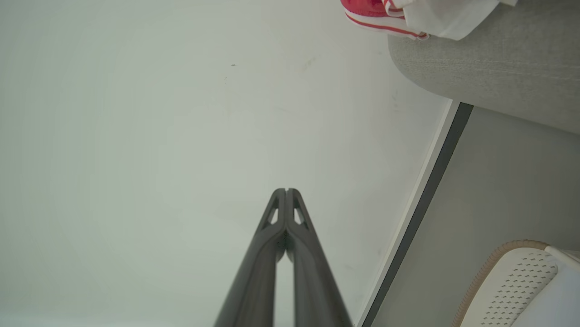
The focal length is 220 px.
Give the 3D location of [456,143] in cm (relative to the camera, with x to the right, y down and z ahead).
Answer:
(45.9, -10.4, 57.6)

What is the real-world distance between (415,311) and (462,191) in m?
0.413

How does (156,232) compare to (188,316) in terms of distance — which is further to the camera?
(188,316)

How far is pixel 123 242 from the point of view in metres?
0.686

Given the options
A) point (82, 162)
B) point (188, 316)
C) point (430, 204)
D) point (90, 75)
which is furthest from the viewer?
point (188, 316)

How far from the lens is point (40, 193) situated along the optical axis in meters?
0.589

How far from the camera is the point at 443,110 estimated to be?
21.19 inches

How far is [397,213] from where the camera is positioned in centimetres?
67.8

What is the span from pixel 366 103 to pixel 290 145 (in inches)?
8.25

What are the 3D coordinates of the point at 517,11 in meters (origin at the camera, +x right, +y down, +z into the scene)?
(0.166, -0.122, 0.141)

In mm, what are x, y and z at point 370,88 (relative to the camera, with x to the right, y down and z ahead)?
(195, -218, 506)

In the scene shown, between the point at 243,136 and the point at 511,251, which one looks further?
the point at 243,136

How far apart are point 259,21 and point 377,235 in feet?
2.195

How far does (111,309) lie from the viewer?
33.19 inches

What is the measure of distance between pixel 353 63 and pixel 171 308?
102.6 cm

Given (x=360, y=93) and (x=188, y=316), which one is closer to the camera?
(x=360, y=93)

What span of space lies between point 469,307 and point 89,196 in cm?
91.9

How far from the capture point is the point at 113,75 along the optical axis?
46.9 centimetres

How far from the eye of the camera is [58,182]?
57.7 centimetres

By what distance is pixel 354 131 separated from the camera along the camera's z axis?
0.553 metres

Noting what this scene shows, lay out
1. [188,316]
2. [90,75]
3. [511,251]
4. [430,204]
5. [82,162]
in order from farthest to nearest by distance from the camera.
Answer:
[188,316] → [430,204] → [82,162] → [90,75] → [511,251]

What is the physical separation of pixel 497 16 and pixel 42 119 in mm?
821

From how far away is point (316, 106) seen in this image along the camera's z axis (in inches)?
20.44
